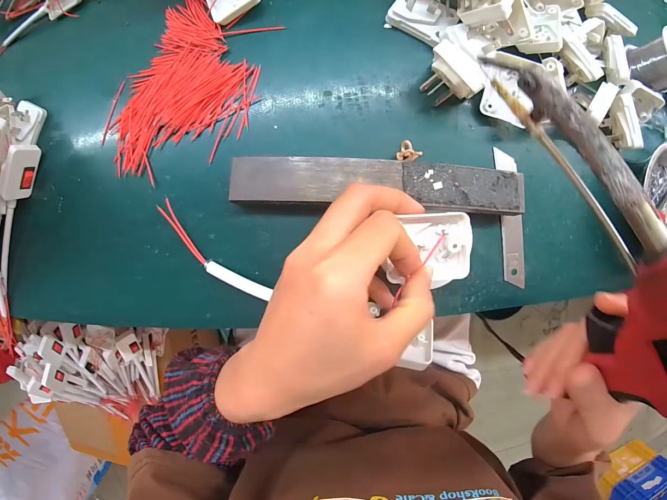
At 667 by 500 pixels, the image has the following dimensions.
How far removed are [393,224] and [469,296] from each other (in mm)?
105

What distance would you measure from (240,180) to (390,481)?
0.248 metres

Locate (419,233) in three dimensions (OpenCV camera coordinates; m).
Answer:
(0.049, -0.010, 0.189)

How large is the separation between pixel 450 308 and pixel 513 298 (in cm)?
5.3

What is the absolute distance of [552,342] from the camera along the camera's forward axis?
0.523 ft

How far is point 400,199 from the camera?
180 mm

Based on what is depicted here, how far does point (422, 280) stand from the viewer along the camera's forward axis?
16.6 centimetres

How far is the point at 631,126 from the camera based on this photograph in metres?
0.174

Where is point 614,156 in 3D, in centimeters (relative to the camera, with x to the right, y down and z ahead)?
(9.7, -3.4, 8.4)

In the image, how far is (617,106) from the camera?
18.2 cm

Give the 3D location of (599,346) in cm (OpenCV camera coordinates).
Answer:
(13.5, 5.0, 12.8)

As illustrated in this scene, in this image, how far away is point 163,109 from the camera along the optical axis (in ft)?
0.671

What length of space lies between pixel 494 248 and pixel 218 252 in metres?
0.192

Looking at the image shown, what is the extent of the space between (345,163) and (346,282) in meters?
0.087

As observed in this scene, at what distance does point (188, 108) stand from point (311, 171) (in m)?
0.105

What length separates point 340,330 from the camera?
140 mm

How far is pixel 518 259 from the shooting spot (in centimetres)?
21.9

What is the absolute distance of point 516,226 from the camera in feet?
0.713
